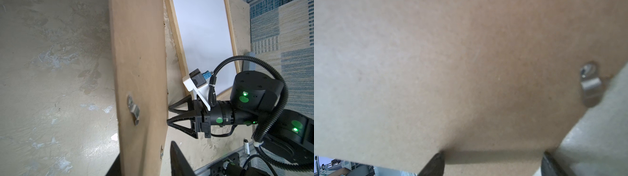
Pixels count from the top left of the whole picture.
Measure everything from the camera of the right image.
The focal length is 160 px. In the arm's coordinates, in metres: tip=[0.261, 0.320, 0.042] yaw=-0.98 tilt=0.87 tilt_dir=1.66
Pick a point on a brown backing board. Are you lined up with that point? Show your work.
Brown backing board: pixel (440, 31)
Spot straight below the gripper: (494, 162)
Gap right in the image ≈ 0.008 m, ignoring height (the point only appears left of the landing spot because of the viewpoint)
Gap up in the image ≈ 0.067 m
Image right, in the arm's axes = (cos(yaw), sin(yaw)) = (cos(-0.98), sin(-0.98)) = (0.557, -0.830)
Image up, in the arm's axes = (-sin(yaw), cos(yaw)) = (0.830, 0.557)
Move = gap right × image right + gap up × image up = 0.008 × (0.557, -0.830) + 0.067 × (0.830, 0.557) = (0.060, 0.031) m
Goal = tip + move = (0.261, 0.320) + (0.060, 0.031) = (0.321, 0.351) m
Length of the move = √(0.060² + 0.031²) = 0.068 m
Lined up (within 0.02 m)? 0.068 ≥ 0.02, so no
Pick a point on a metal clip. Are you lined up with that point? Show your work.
Metal clip: pixel (590, 84)
Spot straight below the gripper: (494, 162)
Gap right in the image ≈ 0.045 m
Gap up in the image ≈ 0.047 m
Image right, in the arm's axes = (cos(yaw), sin(yaw)) = (cos(-0.98), sin(-0.98)) = (0.557, -0.830)
Image up, in the arm's axes = (-sin(yaw), cos(yaw)) = (0.830, 0.557)
Move = gap right × image right + gap up × image up = 0.045 × (0.557, -0.830) + 0.047 × (0.830, 0.557) = (0.064, -0.011) m
Goal = tip + move = (0.261, 0.320) + (0.064, -0.011) = (0.325, 0.309) m
Length of the move = √(0.064² + (-0.011)²) = 0.065 m
Lined up (within 0.02 m)? 0.065 ≥ 0.02, so no
